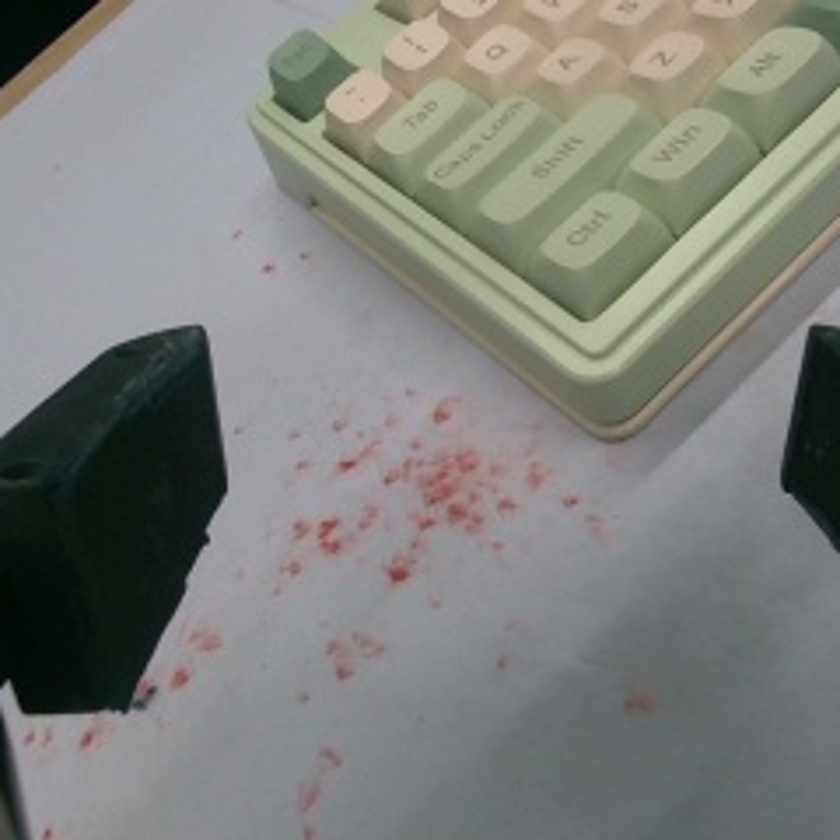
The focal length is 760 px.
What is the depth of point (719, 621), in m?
0.12
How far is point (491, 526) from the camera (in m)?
0.15
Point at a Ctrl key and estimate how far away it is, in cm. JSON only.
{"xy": [593, 260], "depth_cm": 13.3}
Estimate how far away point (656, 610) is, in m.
0.13
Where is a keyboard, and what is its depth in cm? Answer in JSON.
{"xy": [593, 162], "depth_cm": 14.4}
